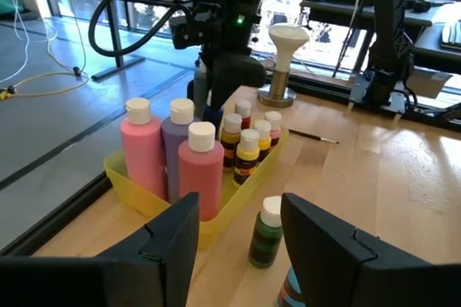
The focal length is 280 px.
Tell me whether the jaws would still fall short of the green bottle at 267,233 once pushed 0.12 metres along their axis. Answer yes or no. yes
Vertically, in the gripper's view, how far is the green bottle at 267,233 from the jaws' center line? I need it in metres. down by 0.126
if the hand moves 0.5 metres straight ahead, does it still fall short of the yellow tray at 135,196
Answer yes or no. no
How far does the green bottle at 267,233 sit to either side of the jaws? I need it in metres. right by 0.047
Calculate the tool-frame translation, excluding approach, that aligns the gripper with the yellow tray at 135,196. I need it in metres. left by 0.117; down by 0.123
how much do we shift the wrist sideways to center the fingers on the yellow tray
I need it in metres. left by 0.117
